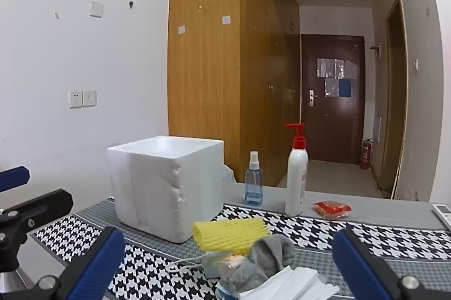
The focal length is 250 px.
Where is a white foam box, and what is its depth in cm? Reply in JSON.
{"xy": [167, 180], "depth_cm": 40.0}
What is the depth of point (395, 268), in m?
0.313
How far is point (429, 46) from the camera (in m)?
1.088
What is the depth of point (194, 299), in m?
0.292
